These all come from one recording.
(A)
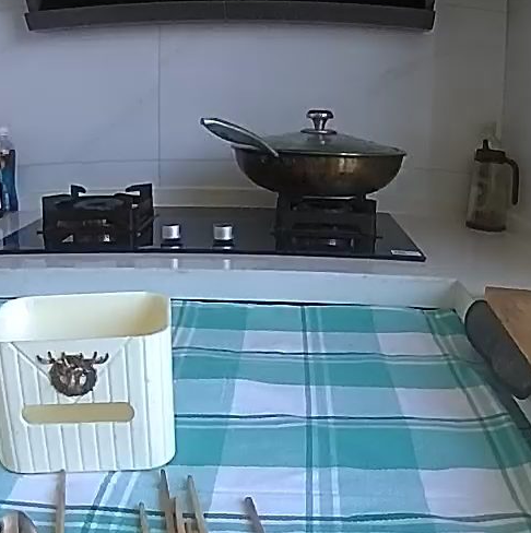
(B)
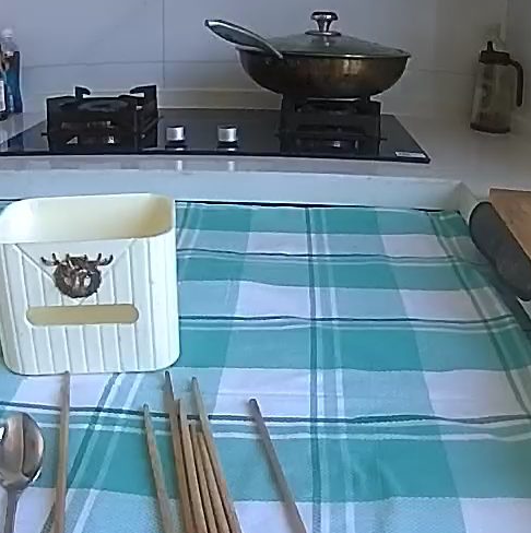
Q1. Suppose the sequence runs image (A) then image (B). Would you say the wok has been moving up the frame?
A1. yes

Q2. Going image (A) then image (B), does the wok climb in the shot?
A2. yes

